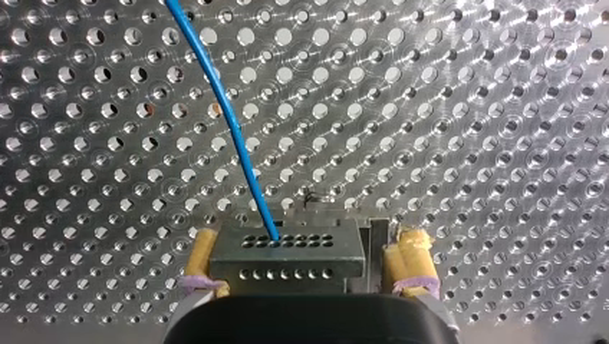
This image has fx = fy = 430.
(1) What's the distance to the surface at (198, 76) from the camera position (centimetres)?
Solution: 25.0cm.
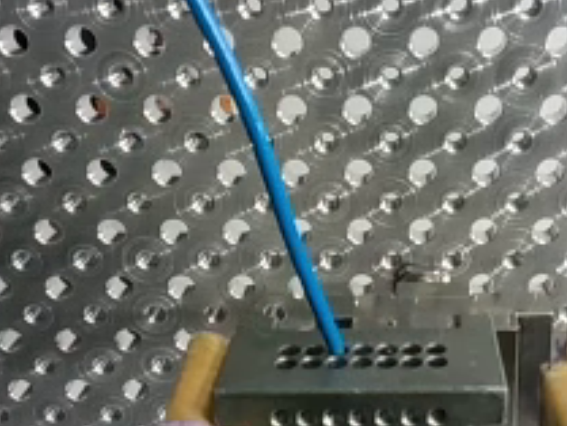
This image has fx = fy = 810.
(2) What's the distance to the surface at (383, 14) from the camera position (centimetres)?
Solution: 24.8cm.
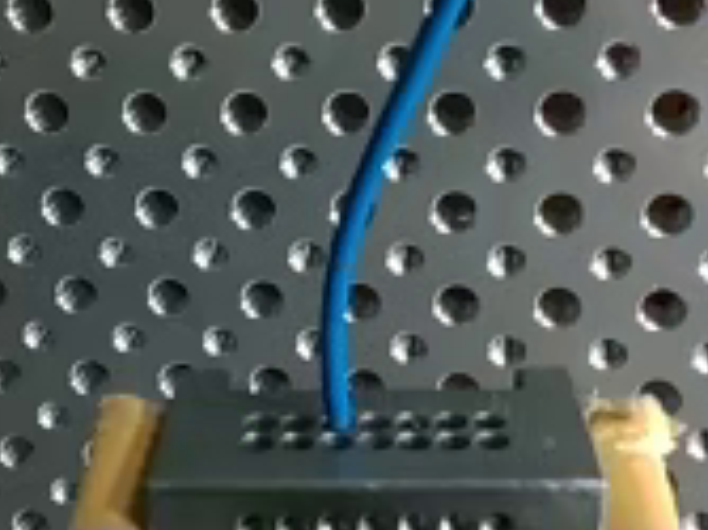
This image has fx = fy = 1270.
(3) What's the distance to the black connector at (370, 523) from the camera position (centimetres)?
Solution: 9.8cm.
